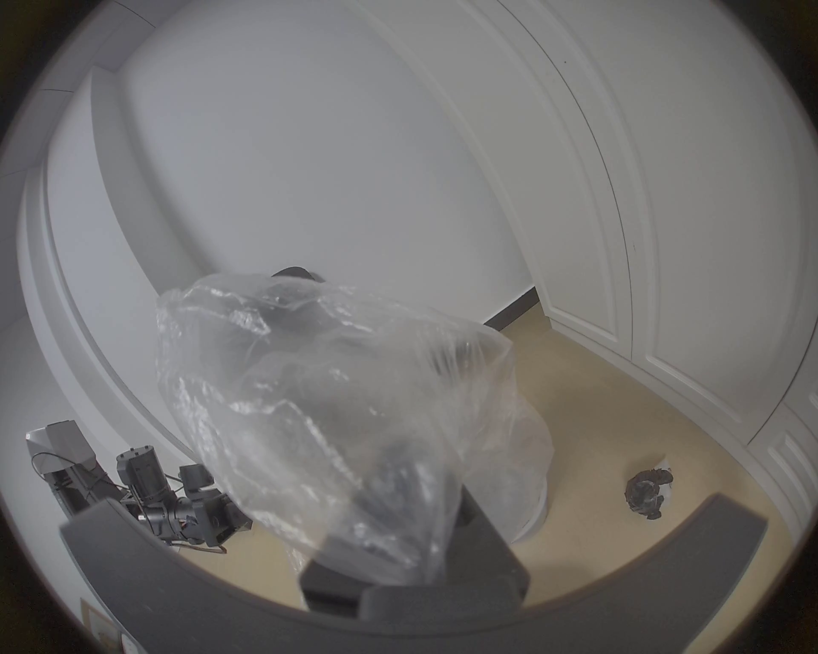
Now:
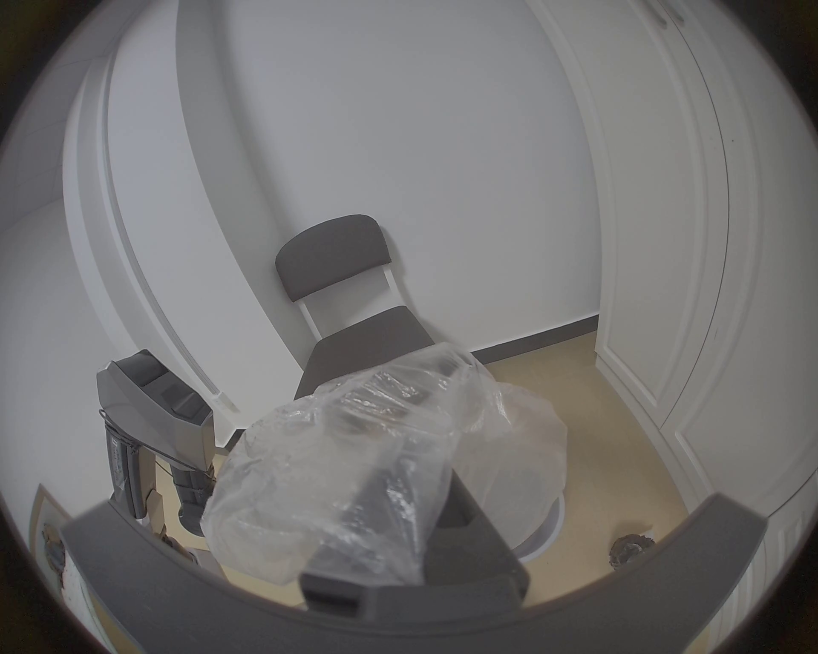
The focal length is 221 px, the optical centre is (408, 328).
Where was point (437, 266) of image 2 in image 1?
[372, 292]
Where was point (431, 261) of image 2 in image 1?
[365, 289]
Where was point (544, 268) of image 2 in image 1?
[470, 260]
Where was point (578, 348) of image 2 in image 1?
[532, 320]
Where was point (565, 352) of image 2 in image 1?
[521, 328]
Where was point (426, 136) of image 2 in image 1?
[326, 182]
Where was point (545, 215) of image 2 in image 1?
[452, 213]
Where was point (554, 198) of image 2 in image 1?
[456, 195]
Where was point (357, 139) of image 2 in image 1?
[269, 204]
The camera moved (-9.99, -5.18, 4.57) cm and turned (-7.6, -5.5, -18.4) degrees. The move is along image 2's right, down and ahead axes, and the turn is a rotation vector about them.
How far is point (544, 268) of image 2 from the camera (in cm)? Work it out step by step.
Same point in image 1: (470, 260)
Lens distortion: too large to triangulate
Depth by eye ≈ 77.5 cm
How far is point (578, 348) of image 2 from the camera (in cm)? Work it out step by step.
Same point in image 1: (532, 320)
Lens distortion: too large to triangulate
Depth by eye ≈ 85.4 cm
